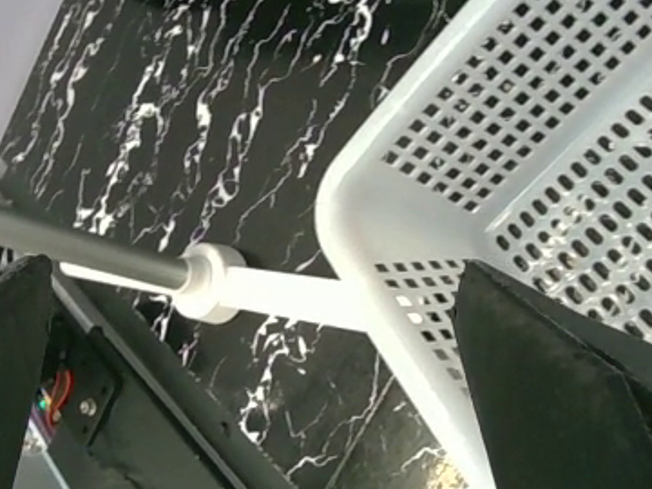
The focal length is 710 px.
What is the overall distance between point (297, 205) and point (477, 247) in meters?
0.149

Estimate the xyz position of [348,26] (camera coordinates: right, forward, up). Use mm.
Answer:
(16, 512, 160)

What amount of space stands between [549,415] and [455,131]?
0.278 m

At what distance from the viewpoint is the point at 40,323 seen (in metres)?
0.139

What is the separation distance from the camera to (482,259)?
1.355ft

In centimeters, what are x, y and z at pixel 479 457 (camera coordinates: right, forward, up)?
(6.2, 30.6, -8.6)

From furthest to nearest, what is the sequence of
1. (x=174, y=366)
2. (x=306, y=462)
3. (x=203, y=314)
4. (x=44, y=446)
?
(x=44, y=446)
(x=174, y=366)
(x=203, y=314)
(x=306, y=462)

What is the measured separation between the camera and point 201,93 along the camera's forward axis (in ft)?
1.971

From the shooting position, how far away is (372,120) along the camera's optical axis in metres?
0.356

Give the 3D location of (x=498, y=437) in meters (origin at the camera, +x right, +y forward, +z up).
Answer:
(0.029, 0.128, -0.033)

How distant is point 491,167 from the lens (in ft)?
1.295

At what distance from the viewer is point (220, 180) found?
569 millimetres

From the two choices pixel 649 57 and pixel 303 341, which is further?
pixel 303 341

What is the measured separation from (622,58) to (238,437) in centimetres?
35.1

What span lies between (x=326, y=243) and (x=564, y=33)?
0.510 feet

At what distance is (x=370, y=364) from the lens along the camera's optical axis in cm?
46.0

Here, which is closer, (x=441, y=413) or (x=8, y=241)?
(x=441, y=413)

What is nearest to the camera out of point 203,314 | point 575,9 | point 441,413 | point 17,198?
point 441,413

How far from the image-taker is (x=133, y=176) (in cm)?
64.1

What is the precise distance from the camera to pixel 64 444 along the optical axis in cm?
63.3

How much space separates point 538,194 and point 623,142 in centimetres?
5.1

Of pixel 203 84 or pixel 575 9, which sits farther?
pixel 203 84

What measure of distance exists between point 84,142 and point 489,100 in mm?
467
